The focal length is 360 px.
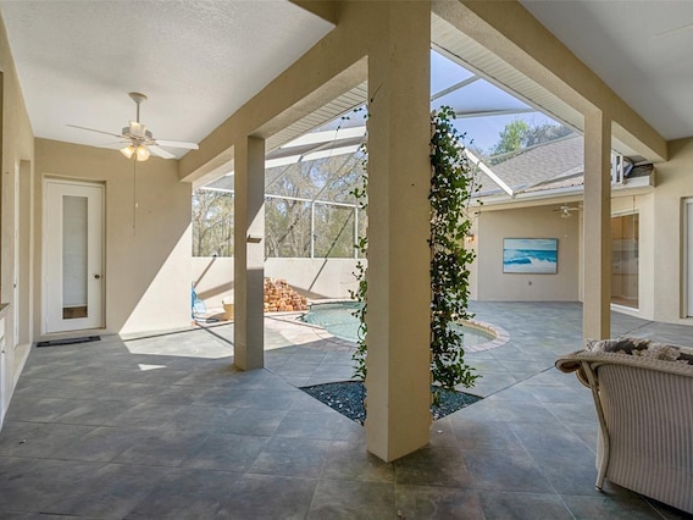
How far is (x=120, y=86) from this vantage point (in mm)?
3636

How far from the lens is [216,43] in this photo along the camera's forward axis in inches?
114

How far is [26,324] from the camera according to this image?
16.4 feet

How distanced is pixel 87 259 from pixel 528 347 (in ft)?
21.7

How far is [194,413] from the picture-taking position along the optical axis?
2.92m

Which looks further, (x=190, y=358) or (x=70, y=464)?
(x=190, y=358)

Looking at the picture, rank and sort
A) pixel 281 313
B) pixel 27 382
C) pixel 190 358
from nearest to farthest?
pixel 27 382
pixel 190 358
pixel 281 313

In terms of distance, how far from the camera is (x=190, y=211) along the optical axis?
21.3 ft

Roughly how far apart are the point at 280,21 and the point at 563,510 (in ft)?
11.2

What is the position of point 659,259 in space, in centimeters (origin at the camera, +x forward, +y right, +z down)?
(673, 597, -1)

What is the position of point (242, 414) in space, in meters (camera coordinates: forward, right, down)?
(2.89, -0.82, 1.21)

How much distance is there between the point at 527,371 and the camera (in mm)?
3839

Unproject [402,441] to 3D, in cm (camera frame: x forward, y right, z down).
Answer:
(223, 34, 111)

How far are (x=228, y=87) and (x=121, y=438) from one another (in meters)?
3.14

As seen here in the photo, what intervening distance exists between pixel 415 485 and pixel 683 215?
767 centimetres

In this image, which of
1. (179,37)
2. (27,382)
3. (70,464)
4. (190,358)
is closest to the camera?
(70,464)

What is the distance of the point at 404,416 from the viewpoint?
7.33 ft

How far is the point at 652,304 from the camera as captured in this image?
22.6 ft

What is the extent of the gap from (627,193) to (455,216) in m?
6.86

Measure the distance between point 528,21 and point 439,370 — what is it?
113 inches

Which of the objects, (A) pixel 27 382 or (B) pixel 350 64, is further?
(A) pixel 27 382

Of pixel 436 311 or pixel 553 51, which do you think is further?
pixel 553 51

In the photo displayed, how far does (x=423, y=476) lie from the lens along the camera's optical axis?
2031mm
